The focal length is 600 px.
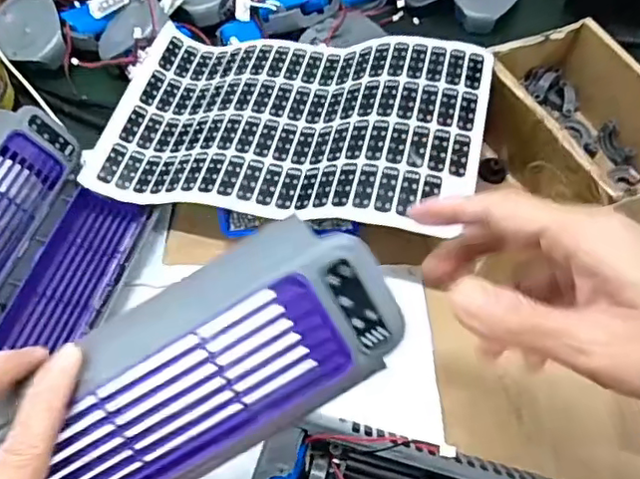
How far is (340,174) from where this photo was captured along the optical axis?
43.3 centimetres

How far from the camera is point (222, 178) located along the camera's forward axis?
1.460ft

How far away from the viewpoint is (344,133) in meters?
0.458

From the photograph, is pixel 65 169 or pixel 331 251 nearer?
pixel 331 251

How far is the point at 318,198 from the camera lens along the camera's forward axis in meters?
0.427

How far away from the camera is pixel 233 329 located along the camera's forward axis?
0.797ft

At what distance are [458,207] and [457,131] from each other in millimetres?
189

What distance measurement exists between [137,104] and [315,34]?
177 millimetres

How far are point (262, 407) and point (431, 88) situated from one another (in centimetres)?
30.9

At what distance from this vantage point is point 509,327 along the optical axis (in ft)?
0.768

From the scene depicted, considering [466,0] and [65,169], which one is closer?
[65,169]

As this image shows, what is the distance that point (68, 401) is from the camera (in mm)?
227

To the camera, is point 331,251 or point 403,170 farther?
point 403,170

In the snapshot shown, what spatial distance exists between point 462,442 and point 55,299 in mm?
307

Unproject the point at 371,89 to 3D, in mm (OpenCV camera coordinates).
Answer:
(38, -114, 477)

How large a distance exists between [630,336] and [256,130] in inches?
12.76

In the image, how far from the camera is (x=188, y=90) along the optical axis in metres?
0.521

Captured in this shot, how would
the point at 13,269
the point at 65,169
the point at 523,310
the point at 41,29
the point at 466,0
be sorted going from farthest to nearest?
1. the point at 466,0
2. the point at 41,29
3. the point at 65,169
4. the point at 13,269
5. the point at 523,310

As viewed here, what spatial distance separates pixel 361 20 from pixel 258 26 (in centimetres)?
9.7

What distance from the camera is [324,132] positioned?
18.47 inches

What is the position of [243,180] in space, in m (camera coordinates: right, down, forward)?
(-0.057, -0.042, 0.445)

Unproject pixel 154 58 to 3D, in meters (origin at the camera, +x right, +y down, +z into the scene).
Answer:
(-0.144, -0.155, 0.526)

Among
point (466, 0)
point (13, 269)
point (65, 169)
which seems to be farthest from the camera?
point (466, 0)
